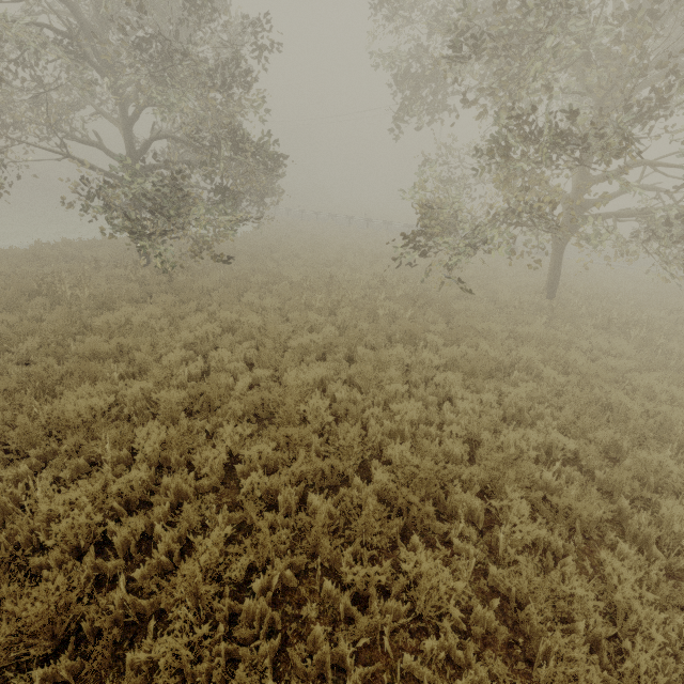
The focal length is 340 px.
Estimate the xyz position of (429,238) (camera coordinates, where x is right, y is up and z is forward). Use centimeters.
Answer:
(243, 288, 955)

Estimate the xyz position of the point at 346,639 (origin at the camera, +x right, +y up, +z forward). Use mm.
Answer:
(45, -2766, 3178)

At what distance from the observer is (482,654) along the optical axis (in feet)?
10.7

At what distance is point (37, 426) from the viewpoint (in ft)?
17.4

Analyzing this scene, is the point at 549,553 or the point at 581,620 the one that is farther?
the point at 549,553

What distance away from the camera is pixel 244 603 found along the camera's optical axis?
3.24 metres

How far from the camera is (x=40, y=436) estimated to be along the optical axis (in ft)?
16.6

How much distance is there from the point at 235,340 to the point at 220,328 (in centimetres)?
48

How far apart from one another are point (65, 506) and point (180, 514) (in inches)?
48.8

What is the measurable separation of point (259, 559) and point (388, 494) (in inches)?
73.0

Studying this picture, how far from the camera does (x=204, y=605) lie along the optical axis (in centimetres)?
343

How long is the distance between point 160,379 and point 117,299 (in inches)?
208

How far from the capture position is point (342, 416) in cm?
602

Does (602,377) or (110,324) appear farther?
(110,324)

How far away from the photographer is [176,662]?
2.94 meters

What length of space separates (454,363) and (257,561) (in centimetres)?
588

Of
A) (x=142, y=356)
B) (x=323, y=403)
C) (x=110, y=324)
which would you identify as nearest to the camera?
(x=323, y=403)

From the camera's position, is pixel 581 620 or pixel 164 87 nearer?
pixel 581 620

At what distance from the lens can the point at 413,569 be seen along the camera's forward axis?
342 centimetres

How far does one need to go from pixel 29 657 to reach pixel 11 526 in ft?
5.06

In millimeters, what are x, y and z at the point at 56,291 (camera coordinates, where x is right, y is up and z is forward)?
(-9012, 1600, 10781)

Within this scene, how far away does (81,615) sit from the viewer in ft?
10.8

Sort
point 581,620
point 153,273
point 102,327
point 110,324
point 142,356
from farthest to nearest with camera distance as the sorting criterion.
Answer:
point 153,273, point 110,324, point 102,327, point 142,356, point 581,620
